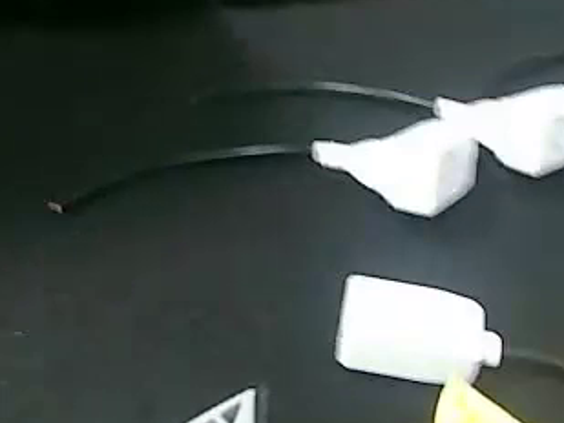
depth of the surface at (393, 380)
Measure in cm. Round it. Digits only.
29

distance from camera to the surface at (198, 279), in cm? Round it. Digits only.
33

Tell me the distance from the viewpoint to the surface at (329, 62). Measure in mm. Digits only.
437

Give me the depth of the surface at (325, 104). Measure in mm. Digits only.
411

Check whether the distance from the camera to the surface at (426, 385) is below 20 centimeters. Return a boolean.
False

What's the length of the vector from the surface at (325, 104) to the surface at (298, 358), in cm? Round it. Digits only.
15

